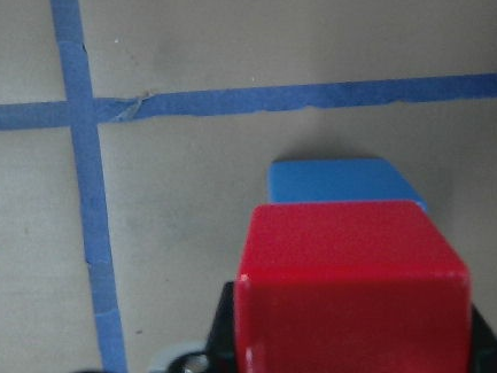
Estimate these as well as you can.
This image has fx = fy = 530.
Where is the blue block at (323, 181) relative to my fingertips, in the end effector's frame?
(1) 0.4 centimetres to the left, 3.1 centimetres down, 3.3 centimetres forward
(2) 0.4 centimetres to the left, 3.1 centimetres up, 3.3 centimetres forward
2
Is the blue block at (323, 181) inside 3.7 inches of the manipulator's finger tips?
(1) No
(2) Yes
2
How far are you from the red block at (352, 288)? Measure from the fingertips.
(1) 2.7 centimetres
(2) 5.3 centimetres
2
